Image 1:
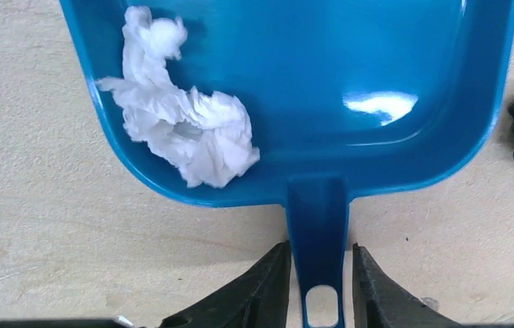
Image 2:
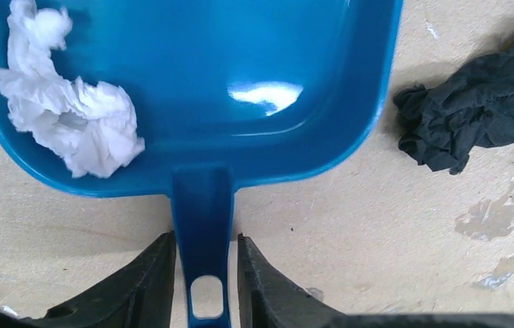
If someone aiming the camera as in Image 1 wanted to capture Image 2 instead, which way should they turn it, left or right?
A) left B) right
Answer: B
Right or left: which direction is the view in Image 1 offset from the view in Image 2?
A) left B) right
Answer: A
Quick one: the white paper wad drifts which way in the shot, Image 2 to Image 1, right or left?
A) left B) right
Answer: B
